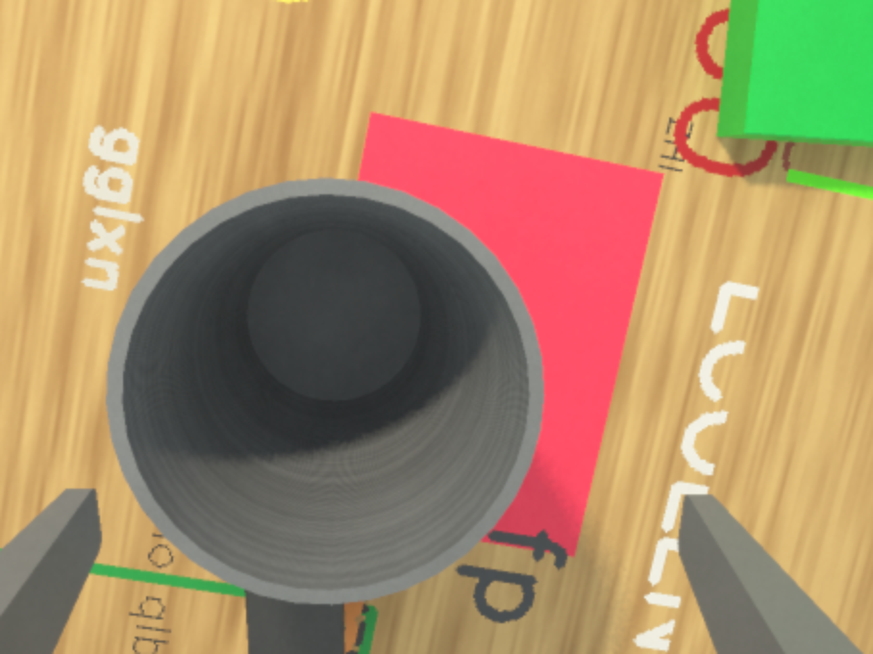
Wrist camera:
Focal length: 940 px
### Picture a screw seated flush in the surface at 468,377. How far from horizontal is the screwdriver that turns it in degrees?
7 deg.

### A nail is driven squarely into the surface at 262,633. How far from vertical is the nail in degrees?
0 deg.

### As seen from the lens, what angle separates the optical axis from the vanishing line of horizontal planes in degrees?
79 deg.

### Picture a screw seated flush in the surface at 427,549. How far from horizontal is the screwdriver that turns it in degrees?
7 deg.

